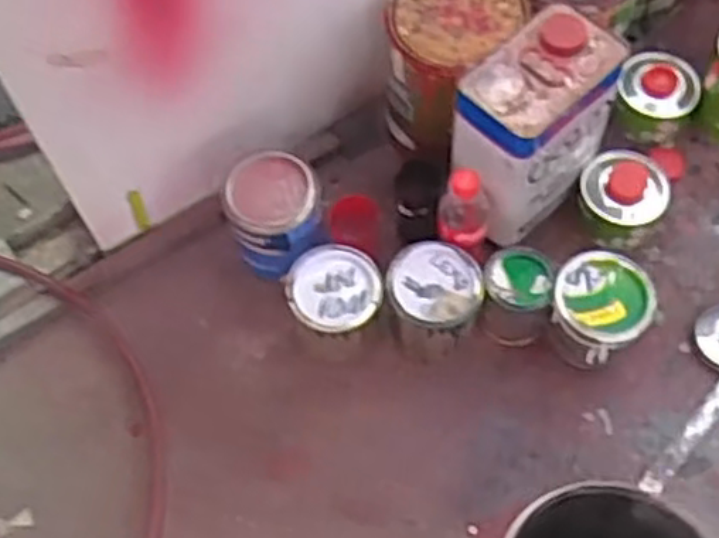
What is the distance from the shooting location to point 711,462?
1.040 meters

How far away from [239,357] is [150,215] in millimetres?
216

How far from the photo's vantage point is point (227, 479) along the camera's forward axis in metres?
1.048

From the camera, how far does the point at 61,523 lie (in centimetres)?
103.9

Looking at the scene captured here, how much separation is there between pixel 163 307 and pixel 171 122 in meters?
0.226

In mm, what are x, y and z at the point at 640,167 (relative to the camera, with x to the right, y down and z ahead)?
(337, -122, 1136)

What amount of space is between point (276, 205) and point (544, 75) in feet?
1.063

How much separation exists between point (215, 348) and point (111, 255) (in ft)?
0.605

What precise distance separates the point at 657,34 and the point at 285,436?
2.503 ft

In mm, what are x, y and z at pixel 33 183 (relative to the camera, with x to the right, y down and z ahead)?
(-444, -116, 1268)

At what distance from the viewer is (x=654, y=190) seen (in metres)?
1.130

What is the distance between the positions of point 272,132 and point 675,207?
51.1 cm

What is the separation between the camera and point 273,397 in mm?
1087

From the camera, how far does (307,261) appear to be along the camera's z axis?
3.431 feet

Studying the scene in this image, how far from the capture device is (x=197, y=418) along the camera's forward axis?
107.7 cm

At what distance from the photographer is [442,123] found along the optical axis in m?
1.120

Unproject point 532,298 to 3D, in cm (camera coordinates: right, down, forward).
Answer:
(18.8, 3.1, 103.1)

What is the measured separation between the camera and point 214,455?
1.058m

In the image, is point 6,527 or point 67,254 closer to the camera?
point 6,527

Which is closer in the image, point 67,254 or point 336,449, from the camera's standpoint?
point 336,449

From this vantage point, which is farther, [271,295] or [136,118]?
[271,295]
